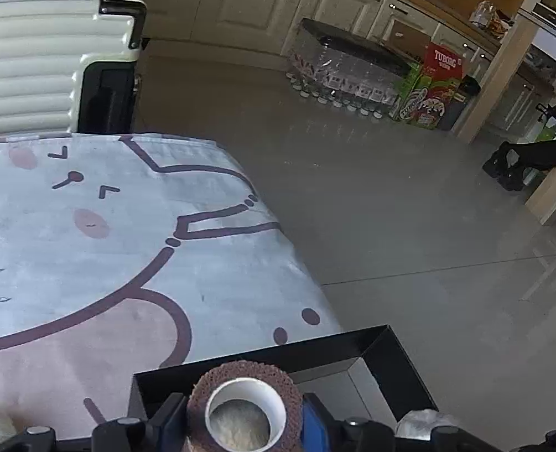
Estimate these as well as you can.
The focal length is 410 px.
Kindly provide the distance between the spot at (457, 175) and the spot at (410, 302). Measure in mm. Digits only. 865
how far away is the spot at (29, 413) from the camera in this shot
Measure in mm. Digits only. 219
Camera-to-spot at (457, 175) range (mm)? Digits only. 1431
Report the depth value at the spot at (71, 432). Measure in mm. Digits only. 221
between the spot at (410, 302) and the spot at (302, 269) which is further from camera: spot at (410, 302)
